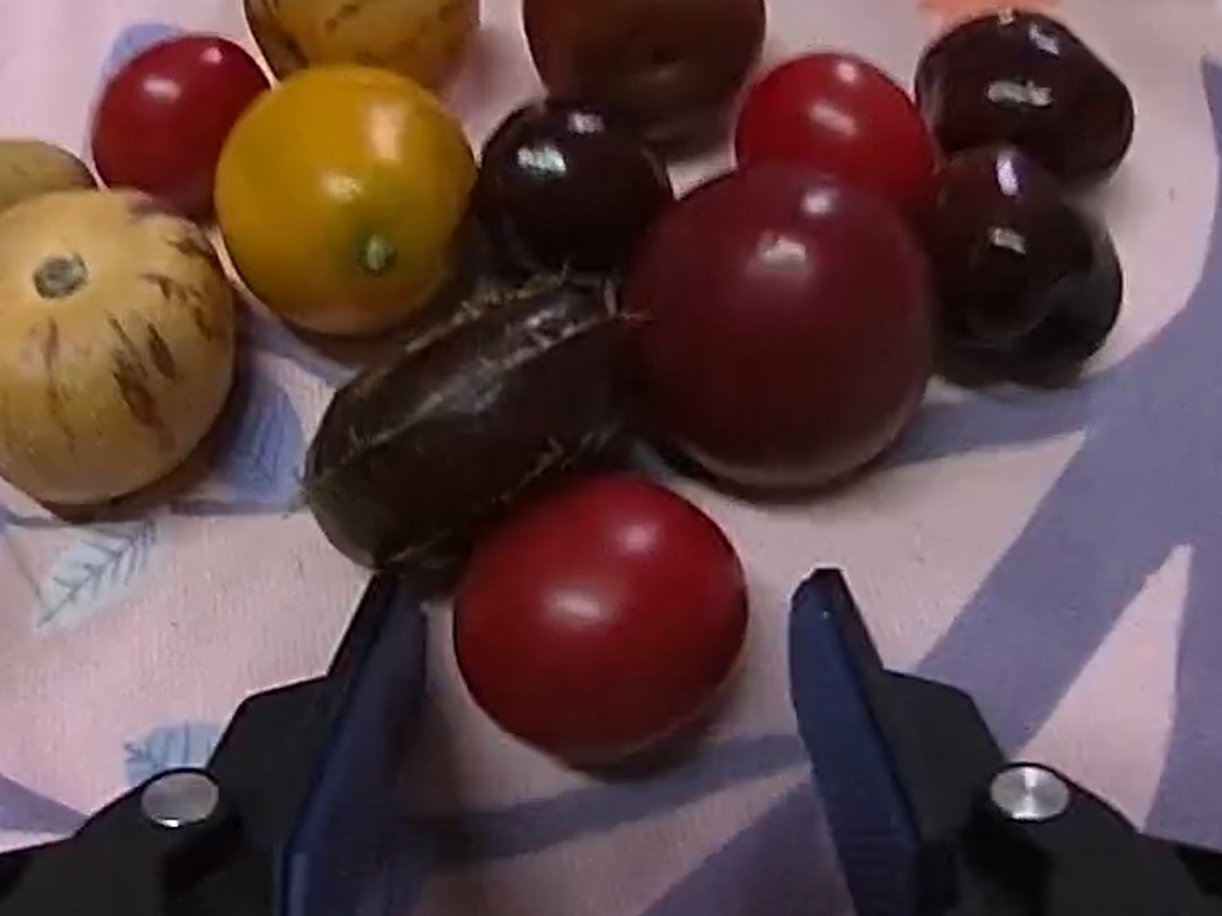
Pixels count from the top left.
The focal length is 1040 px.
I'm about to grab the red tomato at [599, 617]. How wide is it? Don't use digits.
Three centimetres.
